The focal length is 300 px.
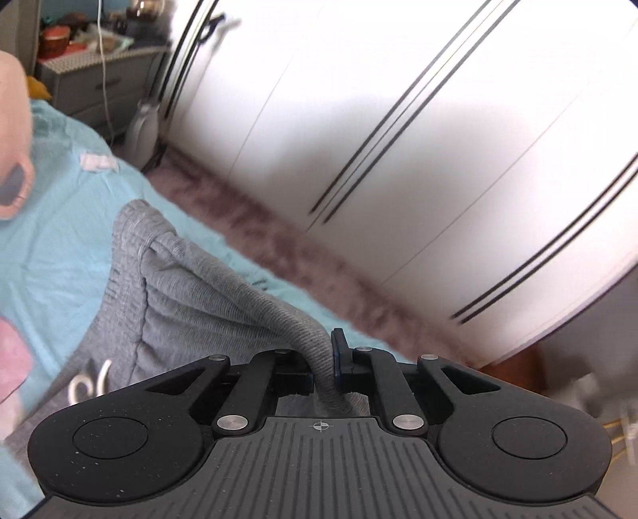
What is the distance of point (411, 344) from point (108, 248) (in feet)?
3.95

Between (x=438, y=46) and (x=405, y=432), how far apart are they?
982 millimetres

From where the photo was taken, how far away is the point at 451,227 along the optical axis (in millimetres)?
1005

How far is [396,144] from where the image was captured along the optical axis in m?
0.90

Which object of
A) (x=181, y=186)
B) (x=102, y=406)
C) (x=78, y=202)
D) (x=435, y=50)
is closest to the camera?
(x=102, y=406)

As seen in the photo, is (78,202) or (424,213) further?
(424,213)

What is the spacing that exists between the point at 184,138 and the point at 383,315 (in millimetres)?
1128

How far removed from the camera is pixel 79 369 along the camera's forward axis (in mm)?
208

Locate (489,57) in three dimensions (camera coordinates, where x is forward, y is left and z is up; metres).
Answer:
(0.625, -0.504, 0.627)

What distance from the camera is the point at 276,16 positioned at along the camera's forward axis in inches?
28.60

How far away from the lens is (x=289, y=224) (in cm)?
119.6

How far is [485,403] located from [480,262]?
44.91 inches

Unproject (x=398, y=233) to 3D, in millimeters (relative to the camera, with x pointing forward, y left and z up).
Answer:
(1084, -287, 124)

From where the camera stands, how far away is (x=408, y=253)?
1.12 m

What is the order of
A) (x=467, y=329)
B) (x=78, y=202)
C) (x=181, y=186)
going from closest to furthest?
1. (x=78, y=202)
2. (x=181, y=186)
3. (x=467, y=329)

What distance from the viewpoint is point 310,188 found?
108.1 centimetres

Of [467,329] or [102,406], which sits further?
[467,329]

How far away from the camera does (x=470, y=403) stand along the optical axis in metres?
0.06

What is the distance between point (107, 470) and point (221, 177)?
1.24 meters

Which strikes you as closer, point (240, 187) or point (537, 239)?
point (537, 239)

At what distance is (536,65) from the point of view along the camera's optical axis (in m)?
0.57

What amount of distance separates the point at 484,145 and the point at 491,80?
222mm

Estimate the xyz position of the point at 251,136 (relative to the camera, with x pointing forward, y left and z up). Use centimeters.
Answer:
(102.0, 26.2, 48.6)
